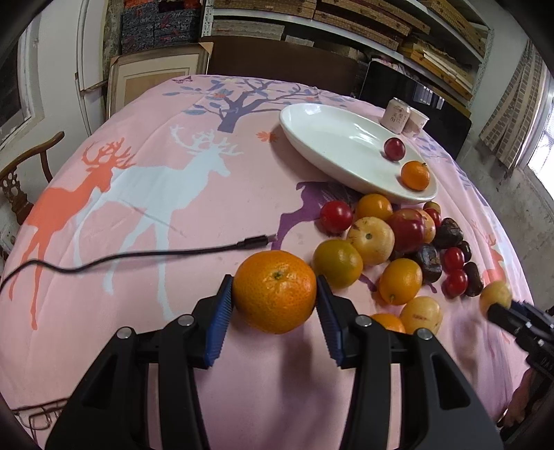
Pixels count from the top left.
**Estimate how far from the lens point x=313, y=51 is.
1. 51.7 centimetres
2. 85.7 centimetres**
2

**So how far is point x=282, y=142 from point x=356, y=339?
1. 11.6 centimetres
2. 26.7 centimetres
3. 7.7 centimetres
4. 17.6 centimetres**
2

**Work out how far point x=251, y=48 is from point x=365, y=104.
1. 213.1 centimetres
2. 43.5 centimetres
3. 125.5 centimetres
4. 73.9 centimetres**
4

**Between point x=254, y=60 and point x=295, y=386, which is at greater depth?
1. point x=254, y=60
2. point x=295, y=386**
1

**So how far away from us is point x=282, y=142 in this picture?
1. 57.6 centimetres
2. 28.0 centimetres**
2

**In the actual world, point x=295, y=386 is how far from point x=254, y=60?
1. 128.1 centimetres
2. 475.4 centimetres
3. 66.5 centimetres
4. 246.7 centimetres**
1

